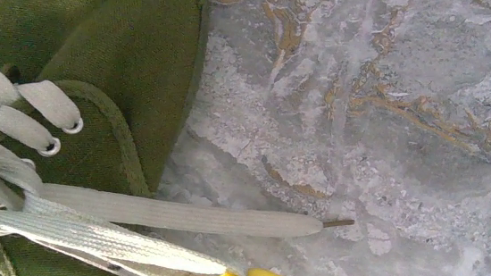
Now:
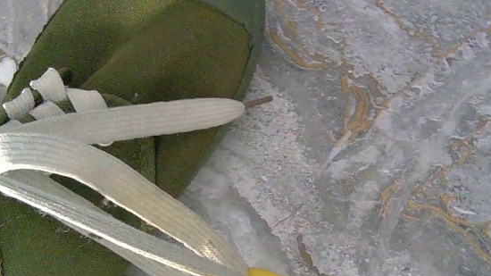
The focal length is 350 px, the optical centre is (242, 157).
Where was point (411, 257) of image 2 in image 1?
[366, 147]
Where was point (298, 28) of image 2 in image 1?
out of view
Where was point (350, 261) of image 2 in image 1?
[314, 166]
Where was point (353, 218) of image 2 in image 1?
[306, 127]
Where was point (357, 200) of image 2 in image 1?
[305, 110]
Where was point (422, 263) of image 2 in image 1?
[376, 150]
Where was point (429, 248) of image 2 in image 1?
[378, 135]
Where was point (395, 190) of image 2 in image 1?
[337, 92]
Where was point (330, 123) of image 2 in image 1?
[264, 48]
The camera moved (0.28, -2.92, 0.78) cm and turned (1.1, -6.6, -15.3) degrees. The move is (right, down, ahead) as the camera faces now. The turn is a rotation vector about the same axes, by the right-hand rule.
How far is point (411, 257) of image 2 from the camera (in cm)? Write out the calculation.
Same point in image 1: (366, 147)
Lens distortion: small
Without the rotation = (366, 147) rotated by (-1.1, 6.6, 15.3) degrees = (410, 194)
Parallax in y = 194 − 257 = -63 px
Pixels from centre = 194 − 157 = 37 px
Depth = (focal length × move down − pixels from centre × move ahead) / parallax = (350 × (-2.92) − 37 × 0.78) / (-63) = (-1022 − 28.86) / (-63) = -1050.86 / (-63) = 16.7 cm
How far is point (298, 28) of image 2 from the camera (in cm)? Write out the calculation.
Same point in image 1: out of view, so can't triangulate
Depth by eye ≈ 17.9 cm
